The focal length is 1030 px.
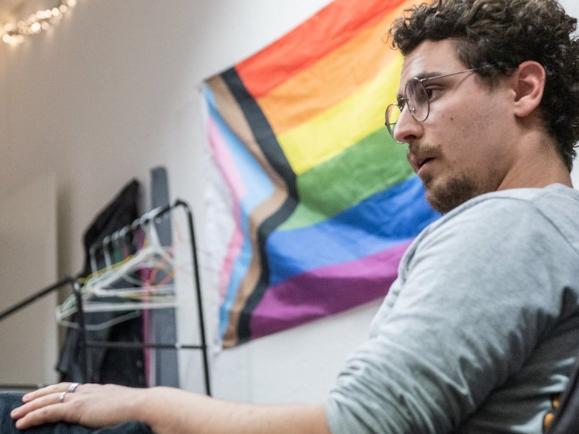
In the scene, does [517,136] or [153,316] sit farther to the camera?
[153,316]

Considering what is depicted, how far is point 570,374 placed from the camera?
0.90 meters

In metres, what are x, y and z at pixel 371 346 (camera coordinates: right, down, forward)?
(0.08, 0.12, 0.97)

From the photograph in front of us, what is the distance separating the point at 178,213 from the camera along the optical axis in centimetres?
355

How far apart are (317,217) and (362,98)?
1.21ft

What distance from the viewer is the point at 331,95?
2.75 meters

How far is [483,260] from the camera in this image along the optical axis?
38.4 inches

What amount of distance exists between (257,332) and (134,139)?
4.11 ft

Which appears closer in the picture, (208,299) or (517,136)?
(517,136)

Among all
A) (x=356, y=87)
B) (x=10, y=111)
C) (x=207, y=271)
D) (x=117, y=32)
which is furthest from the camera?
(x=10, y=111)

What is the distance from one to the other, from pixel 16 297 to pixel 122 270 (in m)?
1.40

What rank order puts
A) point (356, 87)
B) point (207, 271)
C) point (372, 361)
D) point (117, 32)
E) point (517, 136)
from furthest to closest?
1. point (117, 32)
2. point (207, 271)
3. point (356, 87)
4. point (517, 136)
5. point (372, 361)

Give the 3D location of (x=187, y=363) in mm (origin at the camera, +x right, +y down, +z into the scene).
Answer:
(-344, 495, 3483)

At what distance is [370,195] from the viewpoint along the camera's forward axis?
101 inches

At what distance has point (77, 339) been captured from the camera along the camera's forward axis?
372 cm

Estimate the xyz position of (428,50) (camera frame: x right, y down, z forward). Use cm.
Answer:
(18, -22, 136)

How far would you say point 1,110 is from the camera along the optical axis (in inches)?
209

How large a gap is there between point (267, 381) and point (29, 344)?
5.46 feet

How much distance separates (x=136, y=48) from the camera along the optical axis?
4.03 meters

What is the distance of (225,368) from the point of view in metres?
3.27

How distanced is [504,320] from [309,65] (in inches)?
77.6

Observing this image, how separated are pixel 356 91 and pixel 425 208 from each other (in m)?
0.42
